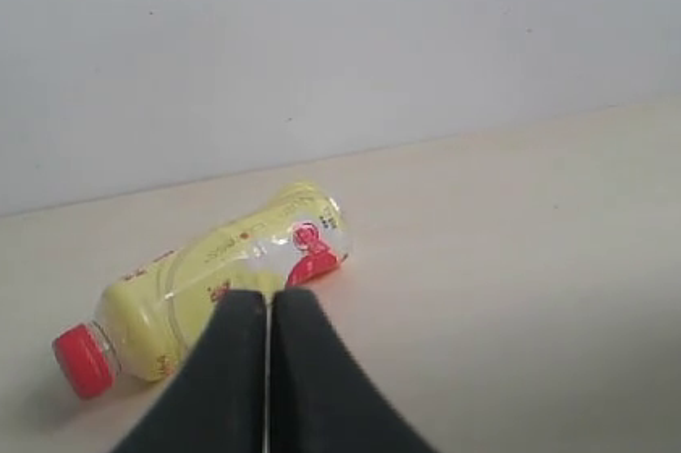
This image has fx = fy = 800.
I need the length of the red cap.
about 0.038 metres
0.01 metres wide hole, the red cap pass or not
nope
